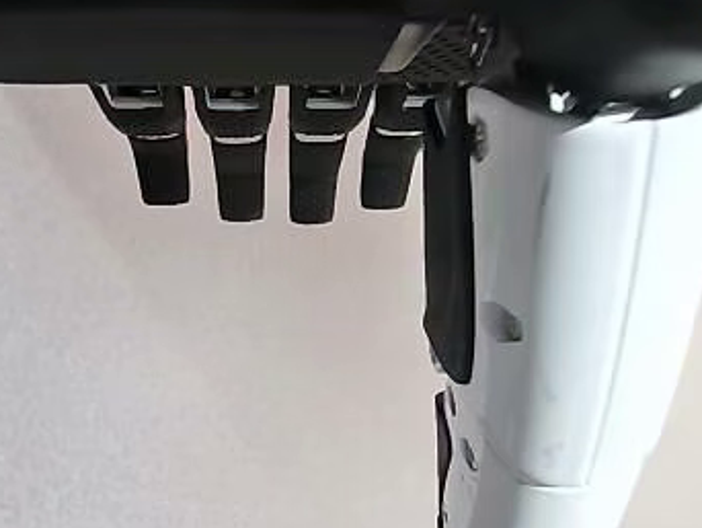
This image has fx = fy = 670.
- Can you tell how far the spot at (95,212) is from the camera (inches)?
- 30.9 in
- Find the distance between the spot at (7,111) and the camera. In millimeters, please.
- 734 mm
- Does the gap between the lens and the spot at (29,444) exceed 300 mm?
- yes
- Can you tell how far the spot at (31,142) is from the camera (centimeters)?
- 74.6 cm
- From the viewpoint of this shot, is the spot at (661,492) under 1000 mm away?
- no
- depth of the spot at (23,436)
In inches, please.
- 25.0 in
